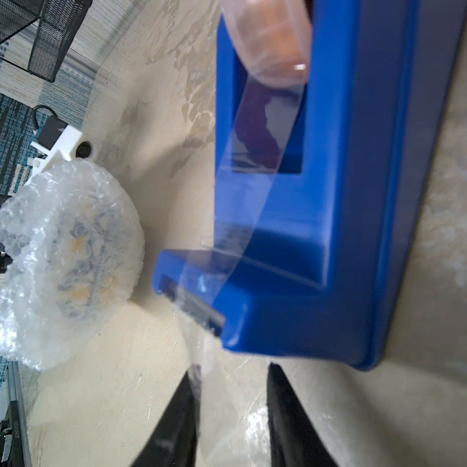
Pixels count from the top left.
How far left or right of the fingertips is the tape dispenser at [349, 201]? right by 2.9 cm
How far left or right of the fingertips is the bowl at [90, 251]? left by 9.8 cm
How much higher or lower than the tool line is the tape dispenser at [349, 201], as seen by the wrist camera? up by 6.4 cm
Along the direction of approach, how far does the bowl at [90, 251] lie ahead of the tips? 8.9 cm
